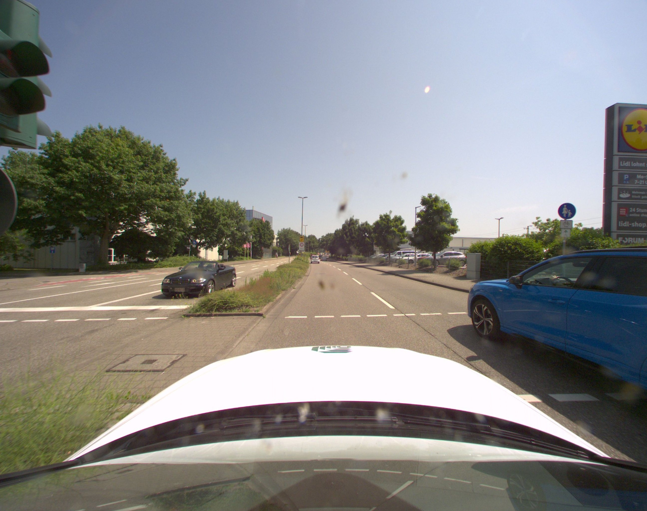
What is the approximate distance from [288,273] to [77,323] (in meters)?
9.41

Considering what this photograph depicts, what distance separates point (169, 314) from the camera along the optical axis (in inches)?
252

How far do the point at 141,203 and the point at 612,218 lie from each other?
111ft

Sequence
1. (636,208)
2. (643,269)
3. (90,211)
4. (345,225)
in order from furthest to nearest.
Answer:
(345,225) > (90,211) > (636,208) > (643,269)

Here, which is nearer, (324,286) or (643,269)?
(643,269)

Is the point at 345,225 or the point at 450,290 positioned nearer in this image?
the point at 450,290

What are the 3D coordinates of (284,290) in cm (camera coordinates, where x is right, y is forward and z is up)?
(-181, 999, -150)

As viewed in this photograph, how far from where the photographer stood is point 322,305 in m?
7.52

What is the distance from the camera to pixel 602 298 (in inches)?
101

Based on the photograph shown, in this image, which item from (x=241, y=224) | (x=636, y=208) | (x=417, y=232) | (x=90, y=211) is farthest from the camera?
(x=241, y=224)

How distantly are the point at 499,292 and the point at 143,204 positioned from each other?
29697 millimetres

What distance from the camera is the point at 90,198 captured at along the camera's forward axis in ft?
74.0

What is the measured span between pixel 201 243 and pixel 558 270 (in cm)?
4893

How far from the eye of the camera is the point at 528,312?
343 centimetres

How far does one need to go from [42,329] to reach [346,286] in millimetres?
10010

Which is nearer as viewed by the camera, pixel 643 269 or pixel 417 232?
pixel 643 269

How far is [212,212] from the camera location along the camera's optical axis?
127ft

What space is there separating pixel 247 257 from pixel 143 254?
114 feet

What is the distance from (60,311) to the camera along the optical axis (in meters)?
6.82

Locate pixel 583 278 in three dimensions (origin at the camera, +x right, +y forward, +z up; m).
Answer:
(3.29, 3.11, -0.31)

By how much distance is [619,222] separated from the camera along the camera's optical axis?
10.1m

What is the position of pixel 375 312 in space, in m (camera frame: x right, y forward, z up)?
(1.28, 6.51, -1.54)

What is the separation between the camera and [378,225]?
3320cm
